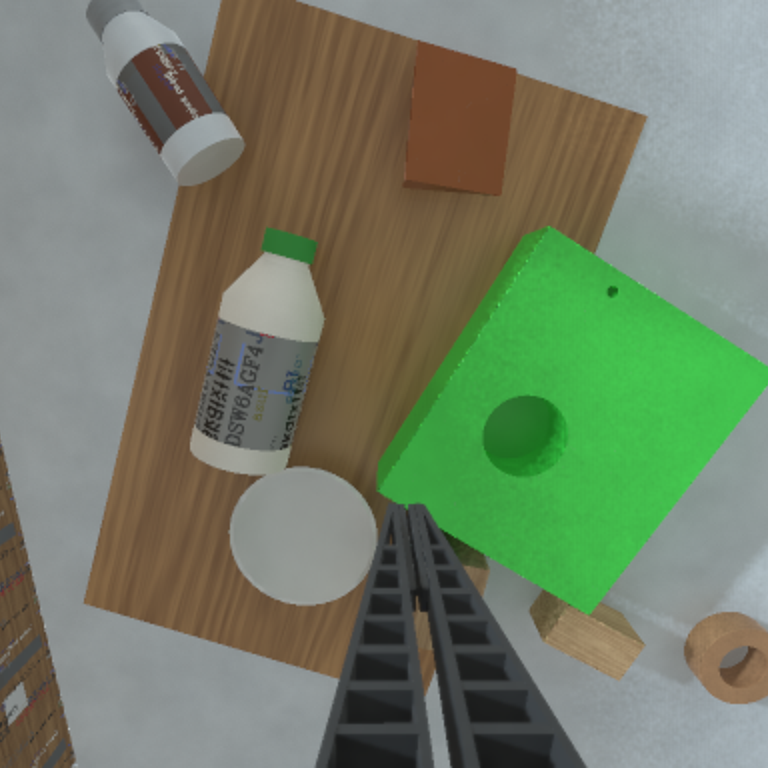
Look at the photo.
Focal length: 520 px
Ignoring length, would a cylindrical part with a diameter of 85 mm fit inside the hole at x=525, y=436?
No.

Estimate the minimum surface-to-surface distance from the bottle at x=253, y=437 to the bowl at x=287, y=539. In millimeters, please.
5

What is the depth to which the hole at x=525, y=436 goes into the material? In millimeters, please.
33

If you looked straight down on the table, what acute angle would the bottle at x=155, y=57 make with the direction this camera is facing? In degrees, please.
31

